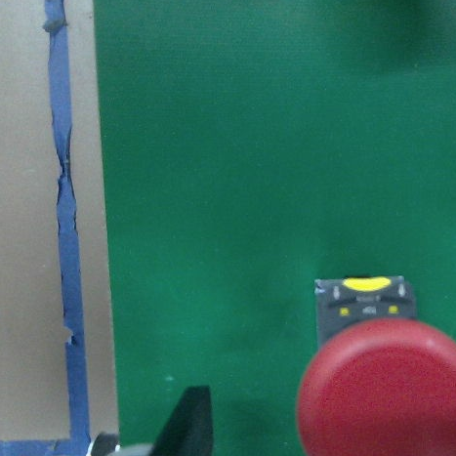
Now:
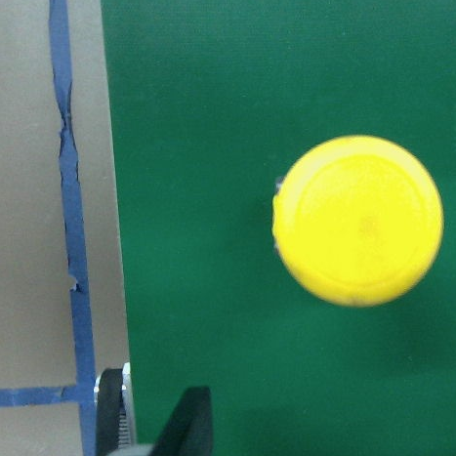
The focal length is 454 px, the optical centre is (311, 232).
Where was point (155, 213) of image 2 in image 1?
[152, 293]
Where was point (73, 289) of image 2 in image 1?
[68, 342]
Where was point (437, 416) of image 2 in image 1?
out of view
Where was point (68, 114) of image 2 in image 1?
[67, 161]
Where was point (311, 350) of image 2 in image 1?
hidden
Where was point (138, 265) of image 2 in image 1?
[132, 348]
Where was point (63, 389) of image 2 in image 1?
[56, 443]
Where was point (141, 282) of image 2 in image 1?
[134, 366]
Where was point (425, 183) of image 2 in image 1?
moved
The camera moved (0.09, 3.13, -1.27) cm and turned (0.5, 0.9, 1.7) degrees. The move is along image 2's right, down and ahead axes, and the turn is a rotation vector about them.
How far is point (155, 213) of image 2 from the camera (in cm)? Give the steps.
Match in image 1: (152, 293)
Lens distortion: small
Without the rotation = (152, 293) rotated by (-0.5, -0.9, -1.7) degrees = (146, 302)
Parallax in y = 302 - 213 = 89 px
Pixels from centre = 302 - 232 = 70 px
Depth = (focal length × move down - pixels from centre × move ahead) / parallax = (454 × 3.13 - 70 × (-1.27)) / 89 = (1421.02 - (-88.9)) / 89 = 1509.92 / 89 = 17.0 cm
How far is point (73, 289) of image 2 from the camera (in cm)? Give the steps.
Match in image 1: (68, 342)
Lens distortion: small
Without the rotation = (68, 342) rotated by (-0.5, -0.9, -1.7) degrees = (62, 355)
Parallax in y = 355 - 289 = 66 px
Pixels from centre = 355 - 232 = 123 px
Depth = (focal length × move down - pixels from centre × move ahead) / parallax = (454 × 3.13 - 123 × (-1.27)) / 66 = (1421.02 - (-156.21)) / 66 = 1577.23 / 66 = 23.9 cm
